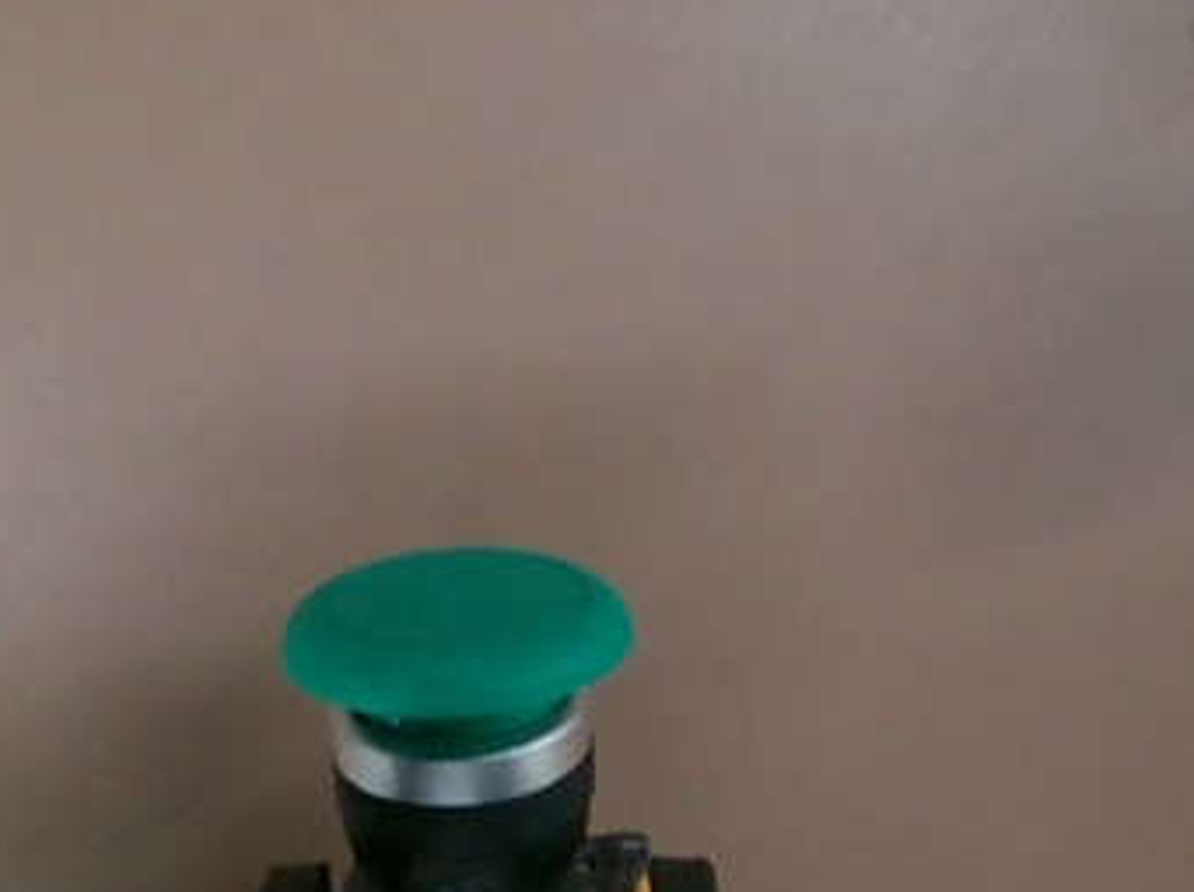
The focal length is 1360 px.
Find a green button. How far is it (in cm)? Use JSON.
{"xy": [453, 652], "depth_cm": 13.6}
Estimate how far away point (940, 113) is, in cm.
32.5
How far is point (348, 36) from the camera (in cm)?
32.6
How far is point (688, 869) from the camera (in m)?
0.154
